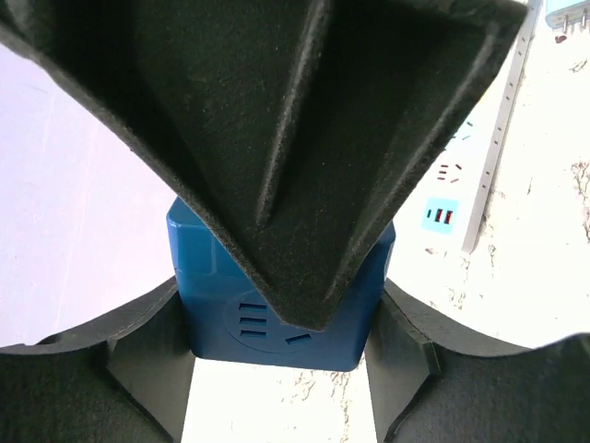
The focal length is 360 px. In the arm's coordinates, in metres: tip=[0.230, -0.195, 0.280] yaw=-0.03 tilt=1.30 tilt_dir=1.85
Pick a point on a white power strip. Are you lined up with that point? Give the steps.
White power strip: at (441, 214)
Spot straight below the gripper: (513, 303)
Error right in the image ≈ -0.040 m
Error up in the image ≈ 0.085 m
Image right, in the arm's axes = (cos(yaw), sin(yaw)) = (cos(-0.03), sin(-0.03)) = (1.000, -0.030)
Image up, in the arm's axes = (-sin(yaw), cos(yaw)) = (0.030, 1.000)
Move = error right × image right + error up × image up = -0.040 × (1.000, -0.030) + 0.085 × (0.030, 1.000) = (-0.037, 0.086) m
New position = tip + move = (0.230, -0.195) + (-0.037, 0.086) = (0.193, -0.109) m
Distance to move = √((-0.037)² + 0.086²) = 0.094 m
Lined up (within 0.02 m)? 0.094 ≥ 0.02, so no
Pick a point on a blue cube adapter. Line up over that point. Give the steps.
Blue cube adapter: at (234, 327)
Spot straight below the gripper: (513, 303)
Error right in the image ≈ 0.018 m (measured in the arm's xy plane; from this camera angle, the point appears left of the landing spot)
Error up in the image ≈ -0.023 m
Image right, in the arm's axes = (cos(yaw), sin(yaw)) = (cos(-0.03), sin(-0.03)) = (1.000, -0.030)
Image up, in the arm's axes = (-sin(yaw), cos(yaw)) = (0.030, 1.000)
Move = error right × image right + error up × image up = 0.018 × (1.000, -0.030) + (-0.023) × (0.030, 1.000) = (0.017, -0.024) m
New position = tip + move = (0.230, -0.195) + (0.017, -0.024) = (0.247, -0.219) m
Distance to move = √(0.017² + (-0.024)²) = 0.029 m
Lined up already (within 0.02 m)? 0.029 ≥ 0.02, so no
